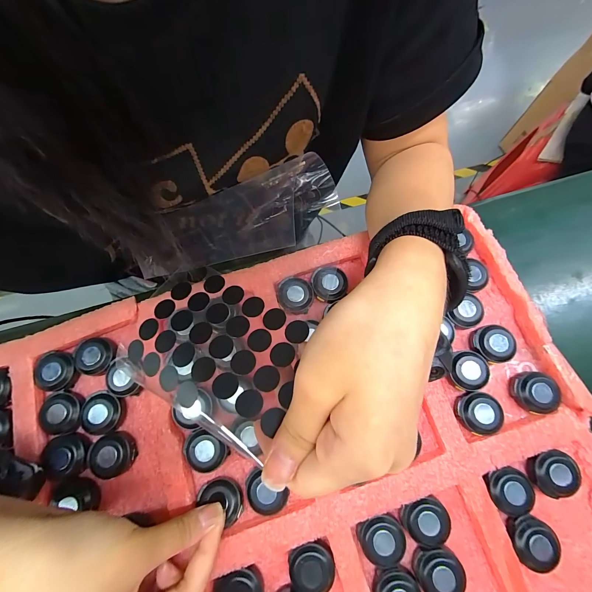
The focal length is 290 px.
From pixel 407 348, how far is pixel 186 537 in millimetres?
169

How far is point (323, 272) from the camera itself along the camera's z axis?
0.239 metres

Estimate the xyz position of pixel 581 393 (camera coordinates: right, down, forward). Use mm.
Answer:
(208, 71, 211)

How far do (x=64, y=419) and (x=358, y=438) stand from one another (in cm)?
22.7

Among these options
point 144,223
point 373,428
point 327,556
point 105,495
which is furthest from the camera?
point 105,495

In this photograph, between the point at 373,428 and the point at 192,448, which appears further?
the point at 192,448

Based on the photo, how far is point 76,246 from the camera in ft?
0.712

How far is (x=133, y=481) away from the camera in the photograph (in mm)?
211

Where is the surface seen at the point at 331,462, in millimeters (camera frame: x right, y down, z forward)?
(13, 62, 109)

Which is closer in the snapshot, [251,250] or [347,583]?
[347,583]

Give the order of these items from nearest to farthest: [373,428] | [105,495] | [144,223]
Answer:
[373,428] → [144,223] → [105,495]

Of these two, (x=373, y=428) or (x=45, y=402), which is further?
(x=45, y=402)

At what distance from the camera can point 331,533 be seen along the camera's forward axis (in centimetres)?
19.1

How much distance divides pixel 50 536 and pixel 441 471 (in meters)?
0.225

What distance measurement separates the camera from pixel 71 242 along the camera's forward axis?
212 mm

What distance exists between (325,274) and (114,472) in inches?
8.34

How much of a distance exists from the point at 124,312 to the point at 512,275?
0.317 metres

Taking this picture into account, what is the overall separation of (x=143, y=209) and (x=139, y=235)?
0.049 feet

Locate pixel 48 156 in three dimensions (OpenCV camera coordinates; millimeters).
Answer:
(-105, -59, 122)

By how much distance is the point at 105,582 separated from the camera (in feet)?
0.439

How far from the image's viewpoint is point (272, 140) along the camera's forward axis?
178 mm

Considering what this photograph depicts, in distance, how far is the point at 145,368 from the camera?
16.7 cm

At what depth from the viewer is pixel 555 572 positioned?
192 mm
